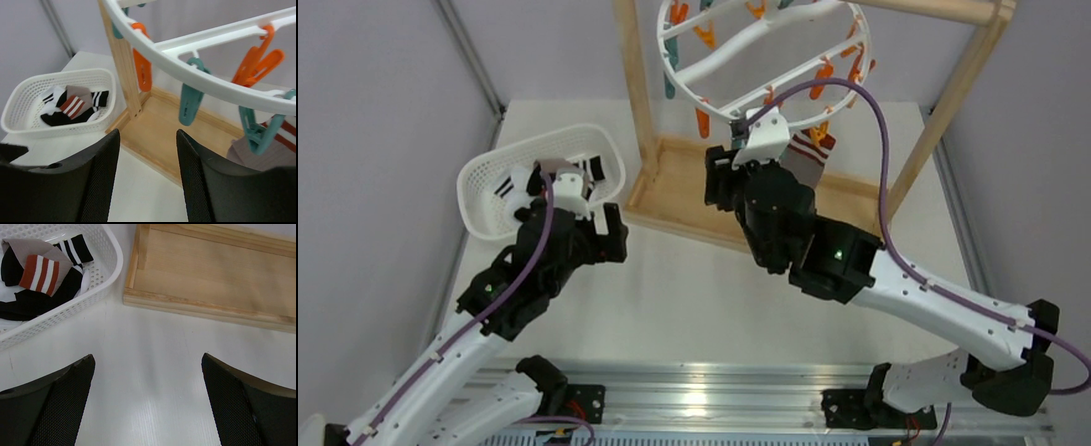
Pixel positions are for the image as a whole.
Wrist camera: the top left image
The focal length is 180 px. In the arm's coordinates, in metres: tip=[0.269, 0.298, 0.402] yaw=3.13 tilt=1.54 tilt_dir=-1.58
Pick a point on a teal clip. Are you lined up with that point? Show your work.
Teal clip: at (257, 134)
Going straight down, the gripper lands at: (165, 211)
Gap right in the image ≈ 0.096 m
Gap up in the image ≈ 0.005 m
Image right, in the arm's axes = (cos(yaw), sin(yaw)) = (cos(3.13), sin(3.13)) = (-1.000, 0.012)
Image up, in the arm's axes = (-sin(yaw), cos(yaw)) = (-0.012, -1.000)
Move = gap right × image right + gap up × image up = 0.096 × (-1.000, 0.012) + 0.005 × (-0.012, -1.000) = (-0.096, -0.004) m
Target = tip + move = (0.269, 0.298) + (-0.096, -0.004) = (0.173, 0.294) m
Length of the move = √((-0.096)² + (-0.004)²) = 0.096 m
Lined up (within 0.02 m)? 0.096 ≥ 0.02, so no
